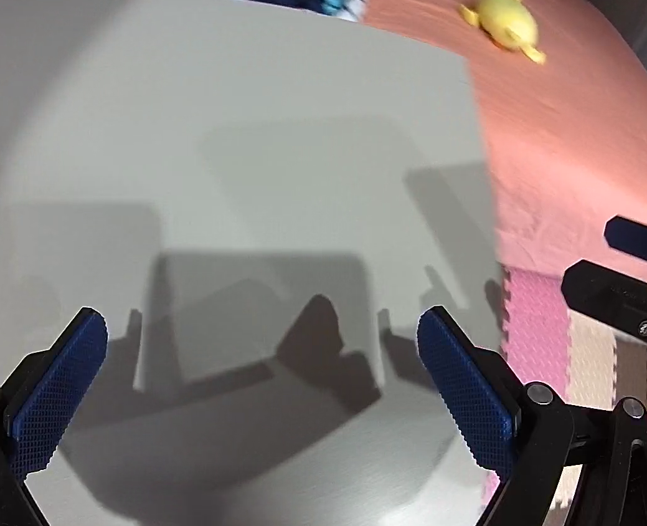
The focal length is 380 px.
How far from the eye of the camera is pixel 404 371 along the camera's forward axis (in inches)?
6.33

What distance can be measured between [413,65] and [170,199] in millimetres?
189

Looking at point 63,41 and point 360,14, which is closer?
point 63,41

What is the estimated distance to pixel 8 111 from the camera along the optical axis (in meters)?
0.160

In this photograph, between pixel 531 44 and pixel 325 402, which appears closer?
pixel 325 402

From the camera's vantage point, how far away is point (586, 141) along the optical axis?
74.9 cm

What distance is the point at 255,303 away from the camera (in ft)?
0.510

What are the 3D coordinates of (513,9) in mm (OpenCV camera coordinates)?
(514, -605, 723)

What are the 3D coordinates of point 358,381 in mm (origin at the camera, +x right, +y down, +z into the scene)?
(16, 49, 154)

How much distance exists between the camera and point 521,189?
0.703m

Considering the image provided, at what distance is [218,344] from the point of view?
146 millimetres

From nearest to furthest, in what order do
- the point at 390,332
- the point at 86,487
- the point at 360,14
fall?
the point at 86,487 < the point at 390,332 < the point at 360,14

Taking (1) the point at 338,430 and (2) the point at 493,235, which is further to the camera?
(2) the point at 493,235

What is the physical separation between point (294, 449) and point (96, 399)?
3.14 inches

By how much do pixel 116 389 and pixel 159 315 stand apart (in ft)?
0.118

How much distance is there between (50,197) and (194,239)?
0.079 m

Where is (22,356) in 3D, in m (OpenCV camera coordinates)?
(-0.123, 0.044, 0.120)

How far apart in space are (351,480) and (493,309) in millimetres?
107

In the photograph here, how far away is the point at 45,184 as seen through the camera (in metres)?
0.151

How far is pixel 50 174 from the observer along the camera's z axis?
0.153m

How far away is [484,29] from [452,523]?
106.5 cm

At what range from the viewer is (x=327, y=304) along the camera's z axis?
0.535 ft

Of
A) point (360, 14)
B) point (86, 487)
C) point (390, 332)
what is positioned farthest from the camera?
point (360, 14)
